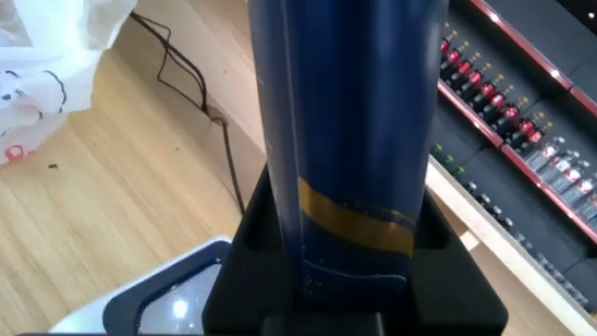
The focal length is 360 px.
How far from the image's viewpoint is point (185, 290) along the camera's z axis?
19.3cm

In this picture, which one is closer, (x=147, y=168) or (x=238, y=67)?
(x=147, y=168)

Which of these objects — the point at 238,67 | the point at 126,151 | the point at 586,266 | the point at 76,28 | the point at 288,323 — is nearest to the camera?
the point at 288,323

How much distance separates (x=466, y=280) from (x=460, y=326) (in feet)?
0.034

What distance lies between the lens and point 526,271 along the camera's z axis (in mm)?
377

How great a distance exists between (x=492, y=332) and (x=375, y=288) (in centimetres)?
2.1

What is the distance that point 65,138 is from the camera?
0.305m

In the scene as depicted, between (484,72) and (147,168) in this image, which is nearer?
(147,168)

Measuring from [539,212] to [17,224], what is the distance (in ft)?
7.352

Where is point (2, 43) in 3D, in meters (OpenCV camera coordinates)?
(-0.259, -0.110, 0.319)

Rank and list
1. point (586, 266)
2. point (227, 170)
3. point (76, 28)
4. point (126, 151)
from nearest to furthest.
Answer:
1. point (76, 28)
2. point (126, 151)
3. point (227, 170)
4. point (586, 266)

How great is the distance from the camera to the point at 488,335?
0.062 metres

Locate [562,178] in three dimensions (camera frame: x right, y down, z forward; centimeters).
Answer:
(127.2, 5.0, 168.9)

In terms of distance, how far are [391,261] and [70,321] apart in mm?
150

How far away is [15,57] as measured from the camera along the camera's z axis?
0.238 metres

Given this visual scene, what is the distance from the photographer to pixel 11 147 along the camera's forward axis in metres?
0.237

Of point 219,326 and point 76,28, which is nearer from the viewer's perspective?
point 219,326

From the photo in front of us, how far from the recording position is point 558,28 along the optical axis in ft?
5.878

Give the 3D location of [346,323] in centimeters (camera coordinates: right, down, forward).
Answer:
(0.8, 2.7, 6.3)

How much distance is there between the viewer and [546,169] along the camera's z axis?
1.720 meters

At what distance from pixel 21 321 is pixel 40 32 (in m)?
0.209

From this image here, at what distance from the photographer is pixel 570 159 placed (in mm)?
1692

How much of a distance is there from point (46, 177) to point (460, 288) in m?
0.291
